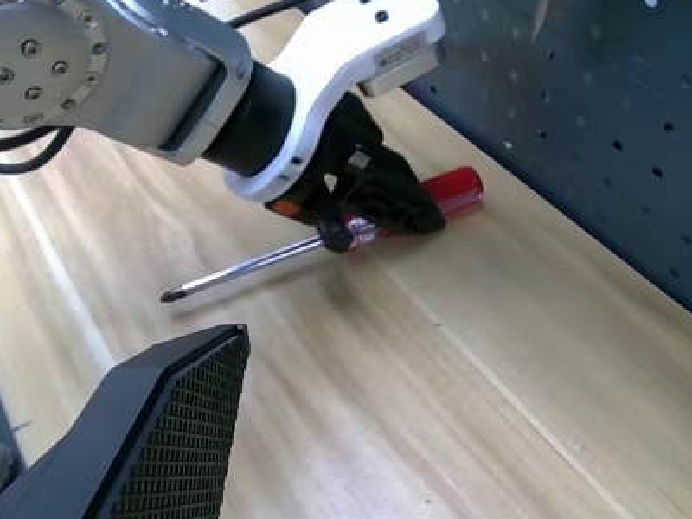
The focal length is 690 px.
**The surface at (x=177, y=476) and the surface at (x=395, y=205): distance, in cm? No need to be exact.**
28cm

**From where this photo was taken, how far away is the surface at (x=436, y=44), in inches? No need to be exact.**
11in

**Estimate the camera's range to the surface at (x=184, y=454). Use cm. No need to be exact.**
8cm

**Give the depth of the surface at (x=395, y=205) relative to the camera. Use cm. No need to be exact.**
35cm

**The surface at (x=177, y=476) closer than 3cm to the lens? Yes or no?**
no

